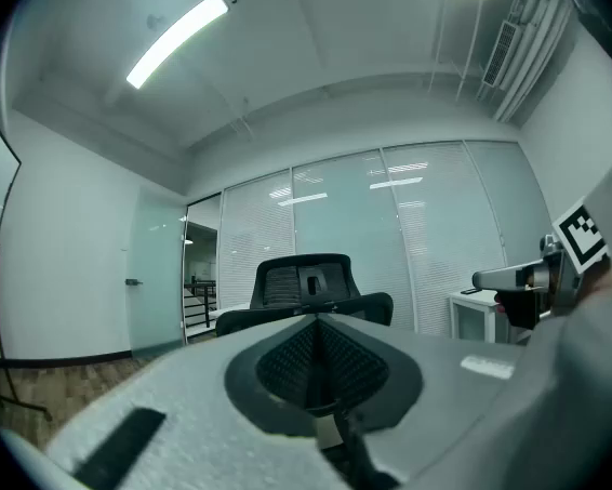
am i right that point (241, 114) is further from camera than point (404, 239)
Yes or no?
Yes
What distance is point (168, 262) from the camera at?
2.08 m
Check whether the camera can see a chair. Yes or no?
Yes
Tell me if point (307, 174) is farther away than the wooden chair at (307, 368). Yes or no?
Wooden chair not visible
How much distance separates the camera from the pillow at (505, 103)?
Not in view
